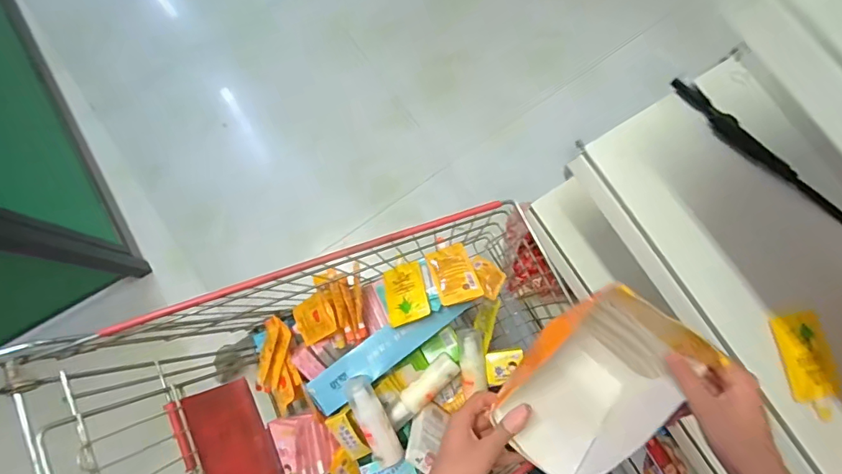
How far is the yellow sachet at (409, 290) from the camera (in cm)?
78.9
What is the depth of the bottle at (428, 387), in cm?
80.3
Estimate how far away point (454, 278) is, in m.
0.79
